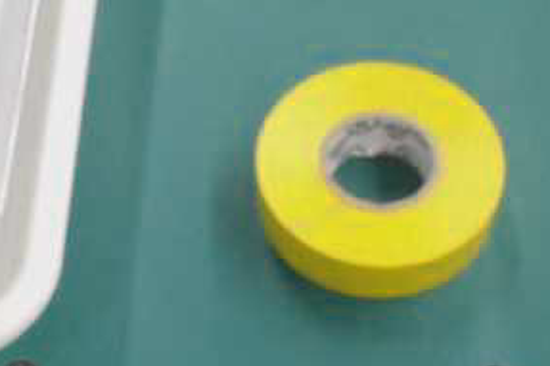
Can you estimate how wide the yellow tape roll at [355, 246] actually is? Report lengths in inches.
Approximately 2.8 inches

What is the depth value of the yellow tape roll at [355, 246]? Report lengths in inches.
Approximately 13.7 inches

